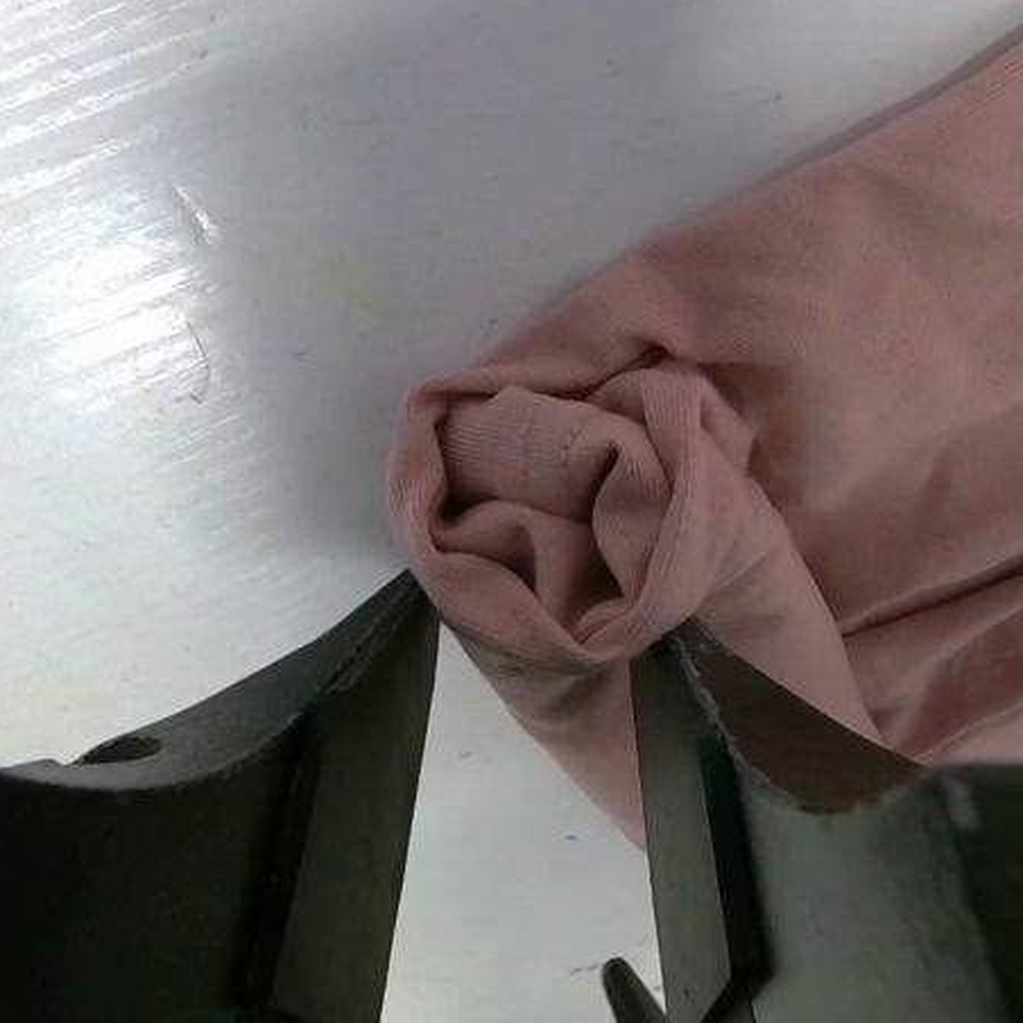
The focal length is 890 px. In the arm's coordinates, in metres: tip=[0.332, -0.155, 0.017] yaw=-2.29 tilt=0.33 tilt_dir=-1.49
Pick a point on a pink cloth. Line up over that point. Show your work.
Pink cloth: at (935, 417)
Going straight down, the gripper lands at: (531, 590)
Error right in the picture ≈ 0.066 m
Error up in the picture ≈ 0.028 m
Picture right, in the arm's axes = (cos(yaw), sin(yaw)) = (cos(-2.29), sin(-2.29)) = (-0.659, -0.752)
Picture up, in the arm's axes = (-sin(yaw), cos(yaw)) = (0.752, -0.659)
Move = error right * picture right + error up * picture up = 0.066 * (-0.659, -0.752) + 0.028 * (0.752, -0.659) = (-0.022, -0.068) m
New position = tip + move = (0.332, -0.155) + (-0.022, -0.068) = (0.310, -0.223) m
Length of the move = sqrt((-0.022)^2 + (-0.068)^2) = 0.071 m
Lined up to begin with (within 0.02 m)? 0.071 >= 0.02, so no
